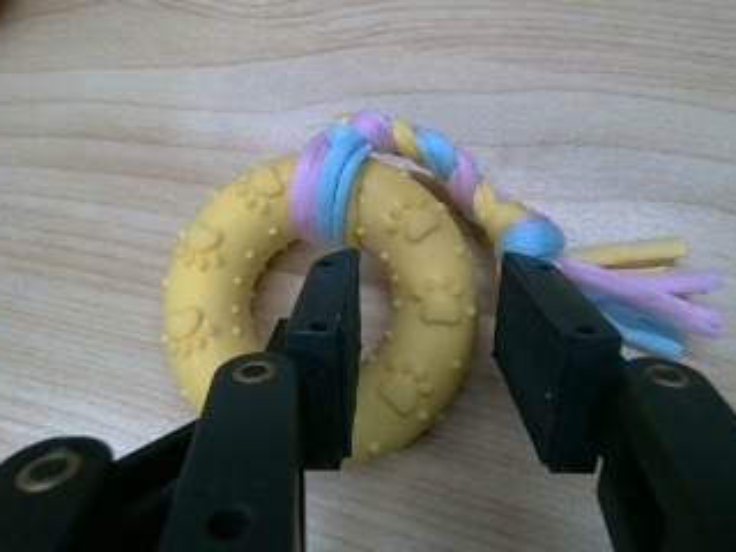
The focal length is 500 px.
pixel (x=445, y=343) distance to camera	8.9 cm.
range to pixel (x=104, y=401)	12.2 cm.
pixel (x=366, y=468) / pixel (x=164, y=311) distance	5.5 cm.
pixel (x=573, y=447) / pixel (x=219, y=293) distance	6.7 cm.
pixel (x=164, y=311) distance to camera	9.7 cm.
